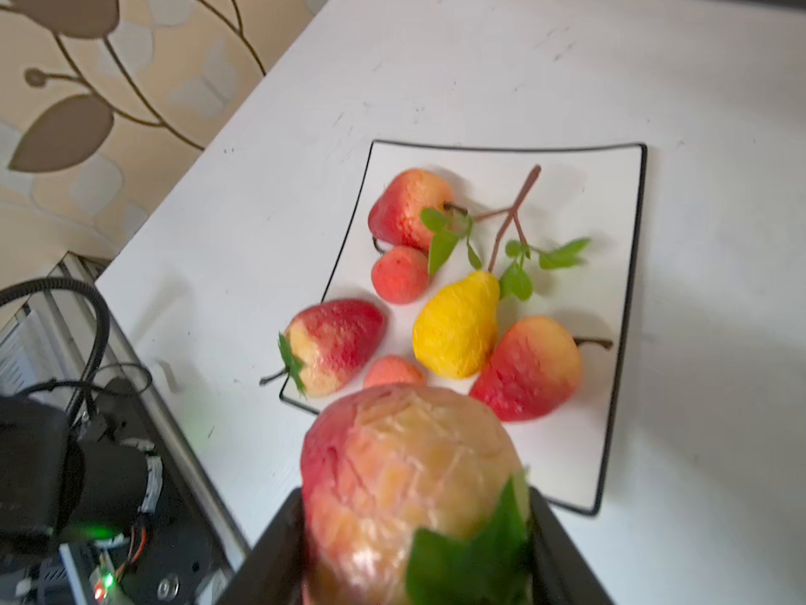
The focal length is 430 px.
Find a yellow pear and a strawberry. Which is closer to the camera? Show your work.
Yellow pear: pixel (455, 327), depth ≈ 24.5 cm
Strawberry: pixel (404, 477), depth ≈ 8.1 cm
Compare the depths: 8.1 < 24.5
Answer: strawberry
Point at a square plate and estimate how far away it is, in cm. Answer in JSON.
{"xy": [608, 294], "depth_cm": 27.2}
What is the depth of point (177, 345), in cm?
39.8
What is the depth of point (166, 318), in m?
0.416
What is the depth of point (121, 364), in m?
0.375
